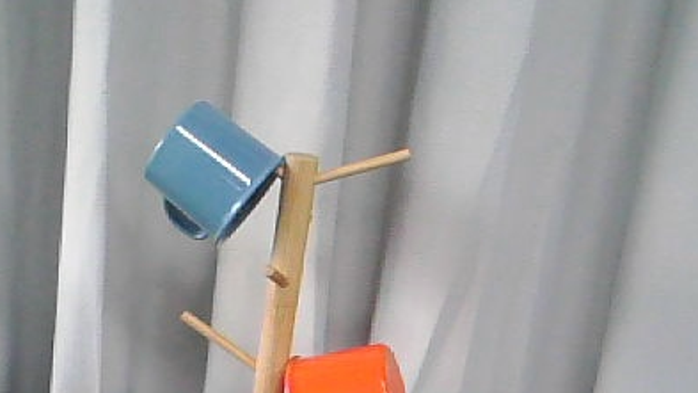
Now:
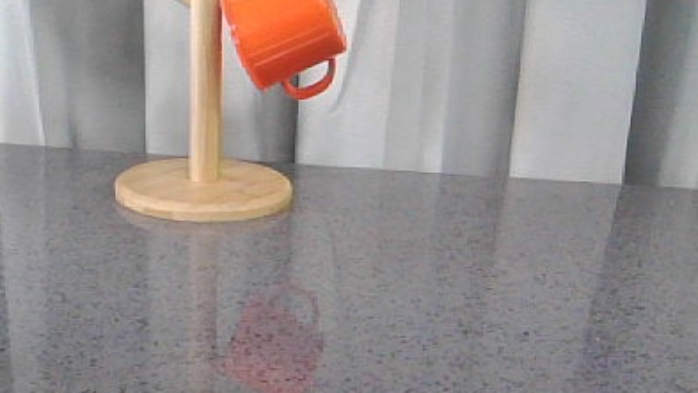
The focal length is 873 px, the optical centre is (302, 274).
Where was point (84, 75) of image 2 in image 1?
[146, 357]
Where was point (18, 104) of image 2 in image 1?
[79, 385]
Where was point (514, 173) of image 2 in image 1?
out of view
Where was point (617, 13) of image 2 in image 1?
out of view
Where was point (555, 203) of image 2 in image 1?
out of view
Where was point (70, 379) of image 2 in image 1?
out of view
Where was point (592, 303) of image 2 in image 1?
out of view
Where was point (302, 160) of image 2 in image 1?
out of view
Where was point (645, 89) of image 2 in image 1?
out of view
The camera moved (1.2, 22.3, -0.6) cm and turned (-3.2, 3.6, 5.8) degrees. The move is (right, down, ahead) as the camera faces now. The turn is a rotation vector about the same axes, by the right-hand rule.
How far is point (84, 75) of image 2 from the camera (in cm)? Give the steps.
In image 1: (146, 357)
Lens distortion: small
Without the rotation = (146, 357) rotated by (3.2, -3.6, -5.8) degrees = (96, 327)
Parallax in y = 327 − 75 = 252 px
Pixels from centre = 327 − 274 = 53 px
Depth = (focal length × move down − pixels from centre × move ahead) / parallax = (873 × 22.3 − 53 × (-0.6)) / 252 = (19467.9 − (-31.8)) / 252 = 19499.7 / 252 = 77.4 cm
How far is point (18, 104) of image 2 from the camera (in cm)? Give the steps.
In image 1: (79, 385)
Lens distortion: small
Without the rotation = (79, 385) rotated by (3.2, -3.6, -5.8) degrees = (31, 362)
Parallax in y = 362 − 104 = 258 px
Pixels from centre = 362 − 274 = 88 px
Depth = (focal length × move down − pixels from centre × move ahead) / parallax = (873 × 22.3 − 88 × (-0.6)) / 258 = (19467.9 − (-52.8)) / 258 = 19520.7 / 258 = 75.7 cm
